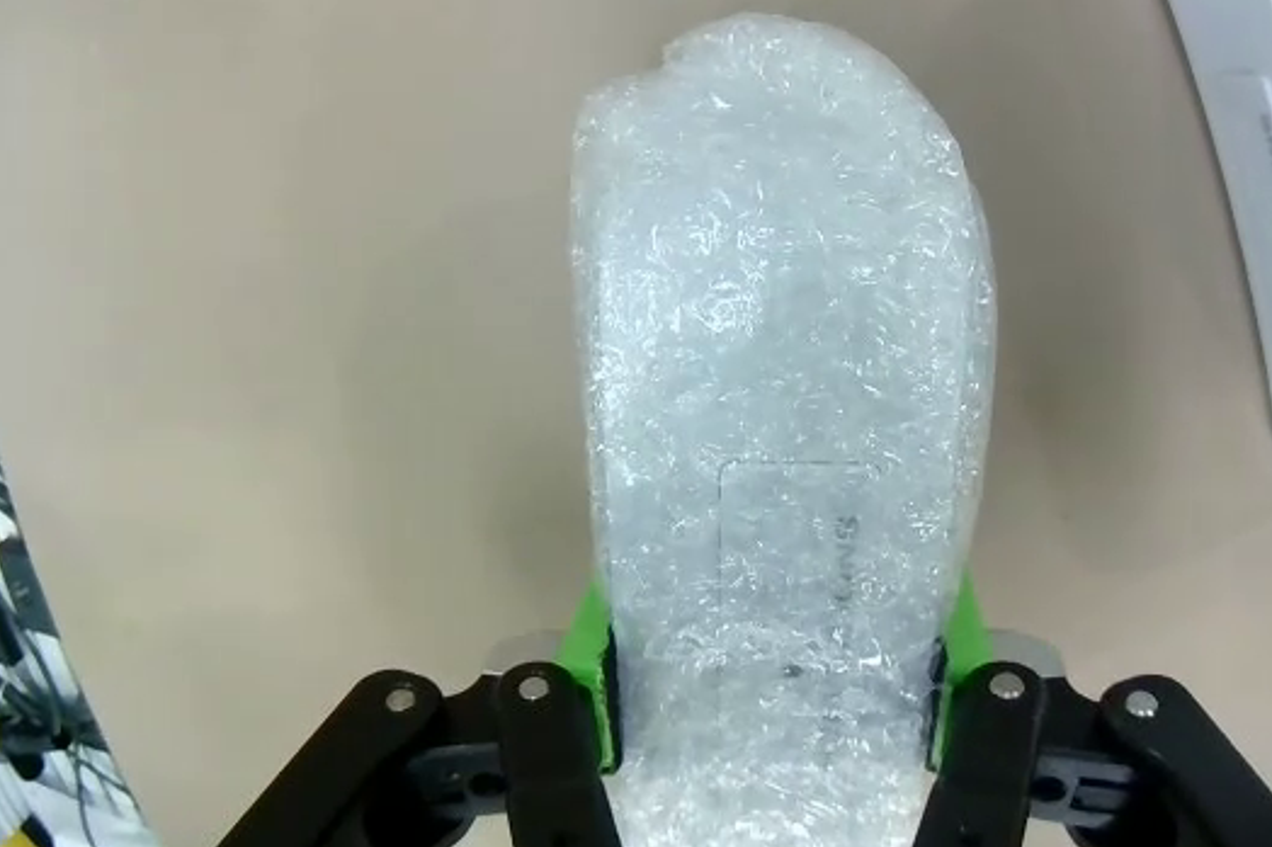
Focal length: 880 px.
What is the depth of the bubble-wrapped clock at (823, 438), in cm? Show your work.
True span ≈ 5.1 cm
Edge pixels: (587, 455), (987, 427)
Span in the image = √((987 - 587)² + (455 - 427)²) = 401 px
Distance from the camera = focal length · true span / span in the image = 880 · 5.1 / 401 = 11.2 cm
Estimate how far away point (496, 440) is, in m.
0.196
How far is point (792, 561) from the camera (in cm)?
10.8
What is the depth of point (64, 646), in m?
0.239
